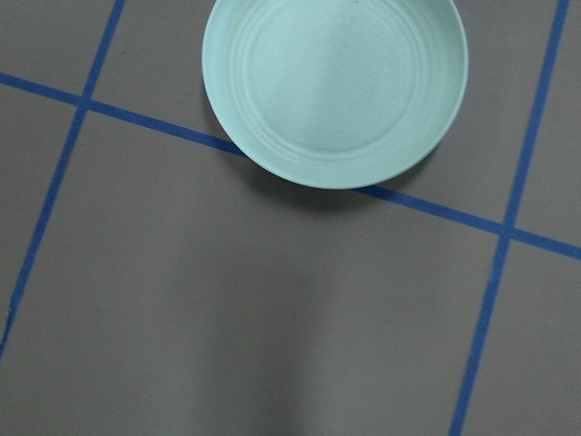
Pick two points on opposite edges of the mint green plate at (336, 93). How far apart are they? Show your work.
Physical span ~ 22.2 cm
Edge pixels: (208, 94), (463, 94)
Span in the image = 463 - 208 = 255 px
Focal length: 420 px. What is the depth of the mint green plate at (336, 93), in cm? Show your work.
Distance = focal length * physical span / span in the image = 420 * 22.2 / 255 = 36.6 cm
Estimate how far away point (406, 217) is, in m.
0.383
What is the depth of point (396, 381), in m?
0.372
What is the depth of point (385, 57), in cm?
39.2
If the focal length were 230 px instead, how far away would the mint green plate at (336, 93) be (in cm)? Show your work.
Distance = focal length * physical span / span in the image = 230 * 22.2 / 255 = 20.0 cm
